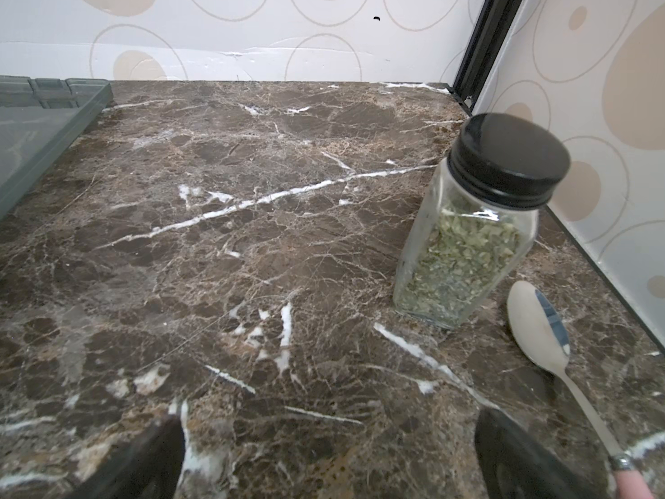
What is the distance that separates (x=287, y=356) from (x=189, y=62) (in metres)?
0.36

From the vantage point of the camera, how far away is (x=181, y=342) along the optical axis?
168 mm

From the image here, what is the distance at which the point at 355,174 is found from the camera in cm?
27.2

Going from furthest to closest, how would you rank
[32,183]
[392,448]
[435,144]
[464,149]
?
1. [435,144]
2. [32,183]
3. [392,448]
4. [464,149]

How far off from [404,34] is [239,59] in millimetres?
210

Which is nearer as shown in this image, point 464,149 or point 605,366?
point 464,149

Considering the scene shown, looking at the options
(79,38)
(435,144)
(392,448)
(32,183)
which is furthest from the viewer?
(79,38)

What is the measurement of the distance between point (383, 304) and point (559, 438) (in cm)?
11.0

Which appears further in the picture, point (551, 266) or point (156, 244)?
point (551, 266)

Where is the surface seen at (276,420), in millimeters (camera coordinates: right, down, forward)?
(-27, 79, 149)

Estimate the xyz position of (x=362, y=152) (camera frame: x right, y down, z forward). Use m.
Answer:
(0.029, -0.086, 0.293)

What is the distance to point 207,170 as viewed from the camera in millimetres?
256

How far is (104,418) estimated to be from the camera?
0.14 metres

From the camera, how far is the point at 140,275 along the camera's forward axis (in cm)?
19.0

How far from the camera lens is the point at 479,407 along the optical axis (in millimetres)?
162

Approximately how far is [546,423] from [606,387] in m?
0.05

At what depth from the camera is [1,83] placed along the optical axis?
0.28m

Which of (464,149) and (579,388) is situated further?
(579,388)

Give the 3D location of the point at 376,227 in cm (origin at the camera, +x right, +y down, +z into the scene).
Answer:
(3.4, -1.5, 23.4)

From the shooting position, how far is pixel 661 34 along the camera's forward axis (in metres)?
0.24

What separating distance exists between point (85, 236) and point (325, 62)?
1.084 feet

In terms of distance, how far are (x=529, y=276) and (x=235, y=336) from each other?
204 mm

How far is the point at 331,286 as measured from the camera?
0.20 meters
